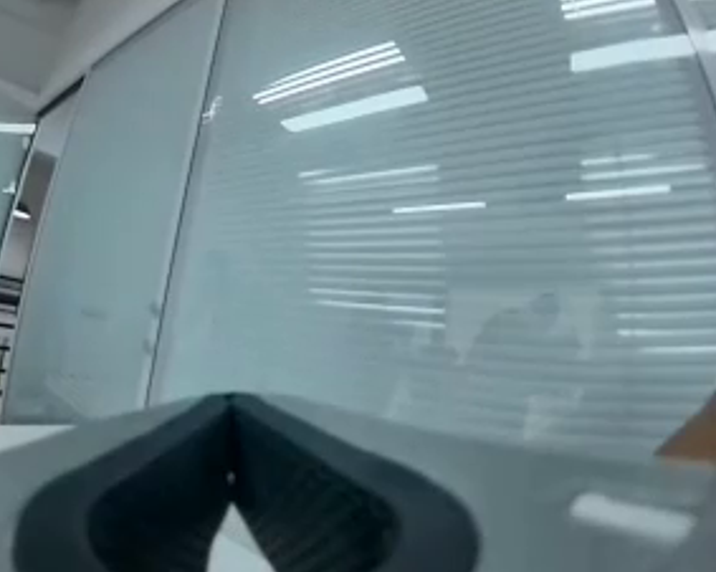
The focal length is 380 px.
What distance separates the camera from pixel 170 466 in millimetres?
75

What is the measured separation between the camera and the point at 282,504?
0.09 metres

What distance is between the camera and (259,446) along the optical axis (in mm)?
93

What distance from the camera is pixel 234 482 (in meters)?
0.10
